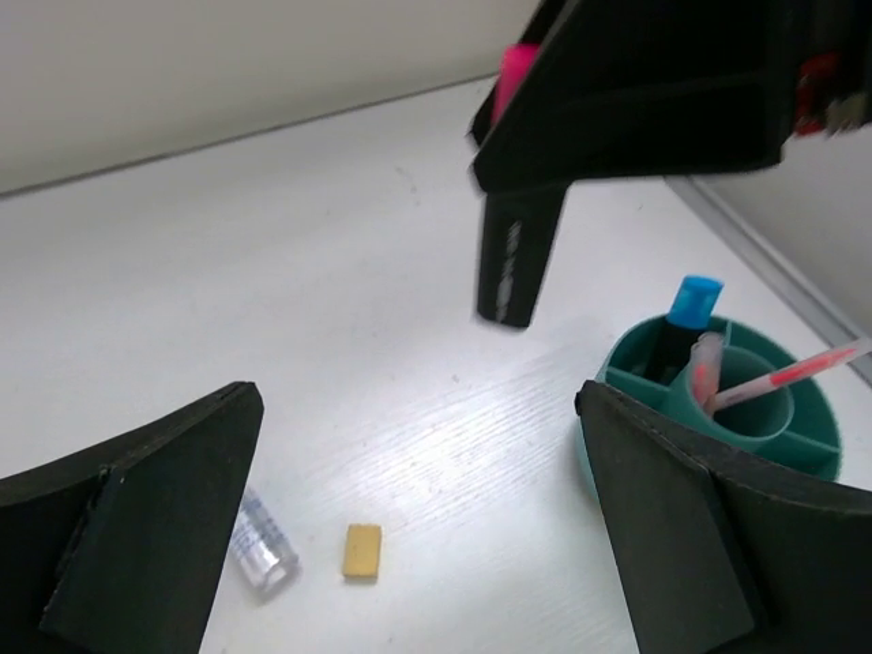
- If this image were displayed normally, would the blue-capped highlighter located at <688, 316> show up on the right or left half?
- Right
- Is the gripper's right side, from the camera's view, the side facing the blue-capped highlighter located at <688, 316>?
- Yes
